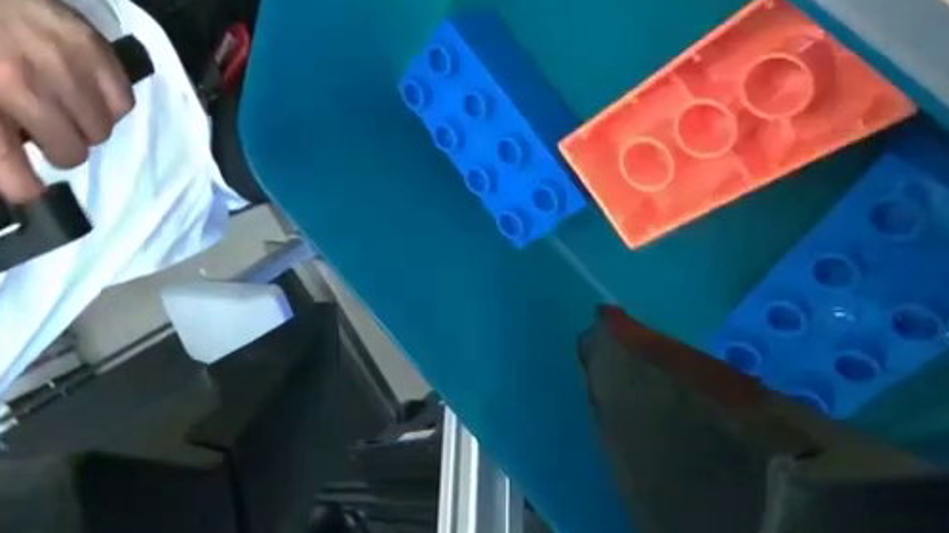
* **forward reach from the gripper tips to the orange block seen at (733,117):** 34 millimeters.
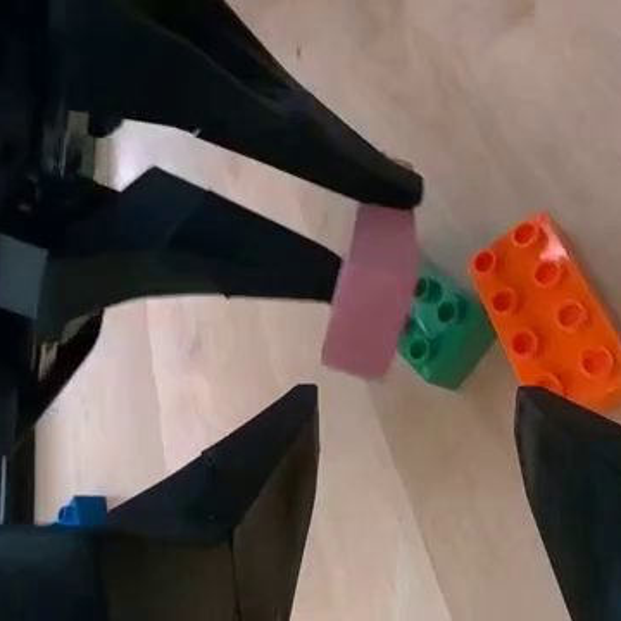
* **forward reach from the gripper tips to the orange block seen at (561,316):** 60 millimeters.
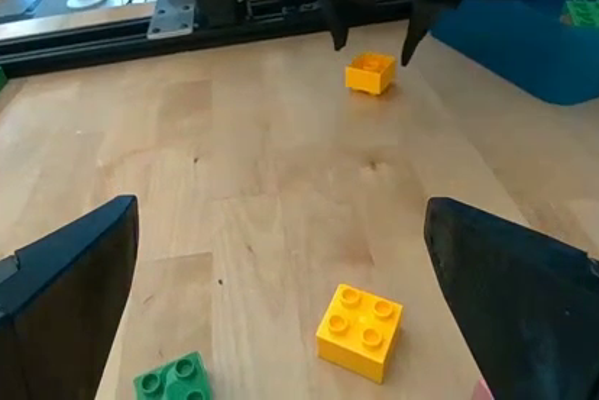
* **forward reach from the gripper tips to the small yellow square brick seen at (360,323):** 79 millimeters.
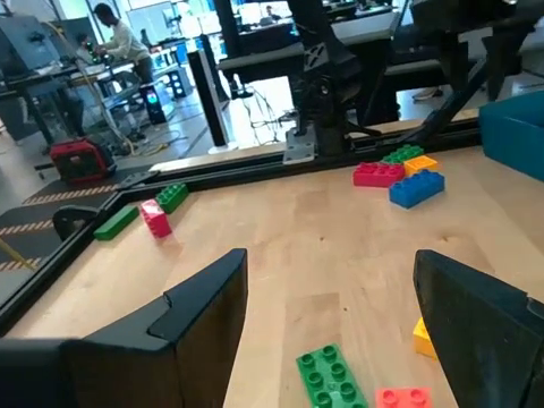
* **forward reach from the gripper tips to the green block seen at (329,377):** 93 millimeters.
